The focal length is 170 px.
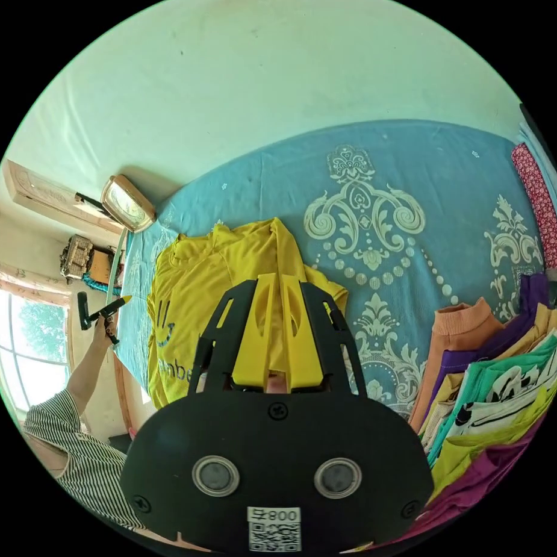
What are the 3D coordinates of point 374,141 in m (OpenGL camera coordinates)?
(0.271, 0.391, -0.338)

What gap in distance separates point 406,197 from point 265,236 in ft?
1.150

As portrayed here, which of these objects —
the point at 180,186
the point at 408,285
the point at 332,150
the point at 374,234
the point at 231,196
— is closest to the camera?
the point at 408,285

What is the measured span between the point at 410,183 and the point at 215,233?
1.851 ft

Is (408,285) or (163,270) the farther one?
(163,270)

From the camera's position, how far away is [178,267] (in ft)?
1.945

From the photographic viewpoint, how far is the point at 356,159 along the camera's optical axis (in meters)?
0.355

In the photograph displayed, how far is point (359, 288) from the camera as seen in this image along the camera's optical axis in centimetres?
30.3

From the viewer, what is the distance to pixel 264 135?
0.490m

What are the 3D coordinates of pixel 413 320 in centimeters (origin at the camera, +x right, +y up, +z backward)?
(24.5, -7.5, -24.2)

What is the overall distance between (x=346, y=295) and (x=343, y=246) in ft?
0.347

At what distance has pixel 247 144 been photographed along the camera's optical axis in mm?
534

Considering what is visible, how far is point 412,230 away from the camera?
27.2cm

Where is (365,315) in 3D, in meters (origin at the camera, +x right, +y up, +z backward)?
(0.163, -0.068, -0.286)

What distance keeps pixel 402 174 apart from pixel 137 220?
142.8cm

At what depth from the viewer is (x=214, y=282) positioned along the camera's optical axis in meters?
0.481

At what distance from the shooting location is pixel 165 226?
0.746m

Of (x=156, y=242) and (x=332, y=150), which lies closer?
(x=332, y=150)

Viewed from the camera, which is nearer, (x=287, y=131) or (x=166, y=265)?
(x=287, y=131)

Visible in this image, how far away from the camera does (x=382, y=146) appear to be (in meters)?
0.326

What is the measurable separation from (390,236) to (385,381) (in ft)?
0.920

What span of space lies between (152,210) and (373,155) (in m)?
1.110

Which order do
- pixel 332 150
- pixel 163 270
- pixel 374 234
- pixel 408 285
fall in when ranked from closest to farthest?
pixel 408 285
pixel 374 234
pixel 332 150
pixel 163 270
